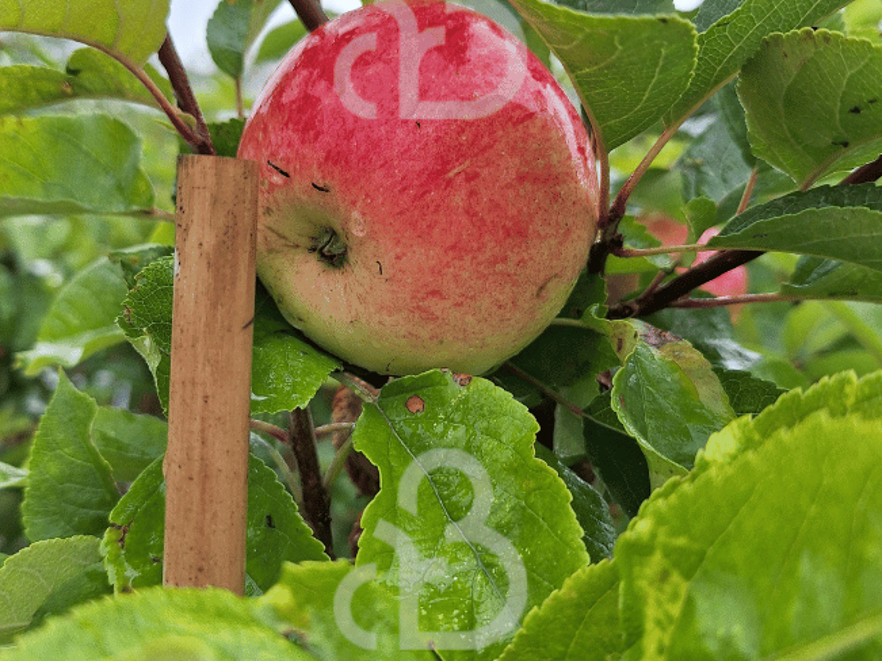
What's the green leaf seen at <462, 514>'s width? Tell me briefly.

The breadth of the green leaf seen at <462, 514> is about 0.041 m.

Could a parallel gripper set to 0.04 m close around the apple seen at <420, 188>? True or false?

False.

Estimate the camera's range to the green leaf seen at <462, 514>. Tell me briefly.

The distance between the lens and the green leaf seen at <462, 514> is 0.282 m.

